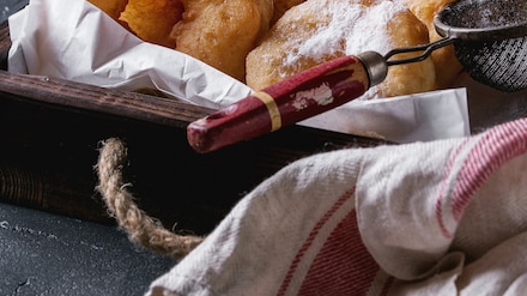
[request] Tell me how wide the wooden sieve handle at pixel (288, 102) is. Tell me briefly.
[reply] Close to 0.017 meters.
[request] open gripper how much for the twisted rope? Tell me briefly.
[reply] 0.011 meters
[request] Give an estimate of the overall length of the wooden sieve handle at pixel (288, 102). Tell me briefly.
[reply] It measures roughly 0.085 meters.
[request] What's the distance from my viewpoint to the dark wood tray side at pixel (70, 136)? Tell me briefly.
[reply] I'd say 0.793 meters.
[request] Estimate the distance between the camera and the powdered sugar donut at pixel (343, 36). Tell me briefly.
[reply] I'd estimate 0.813 meters.
